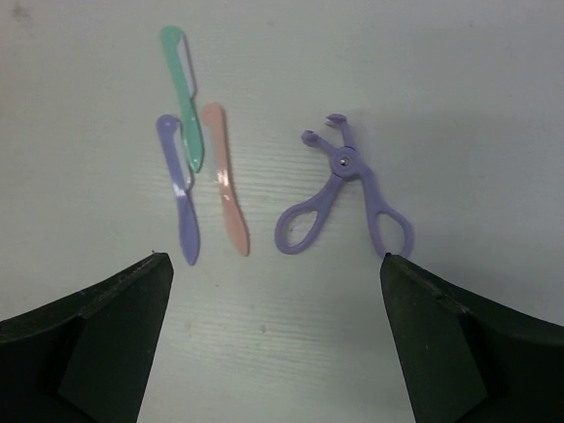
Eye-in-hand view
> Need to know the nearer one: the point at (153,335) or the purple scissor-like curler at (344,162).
The point at (153,335)
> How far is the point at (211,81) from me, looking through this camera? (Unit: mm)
262mm
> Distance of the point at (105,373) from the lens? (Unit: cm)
9.3cm
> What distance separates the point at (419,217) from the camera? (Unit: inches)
9.4in
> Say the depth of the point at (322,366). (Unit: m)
0.245m
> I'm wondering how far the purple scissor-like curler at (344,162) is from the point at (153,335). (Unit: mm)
152mm
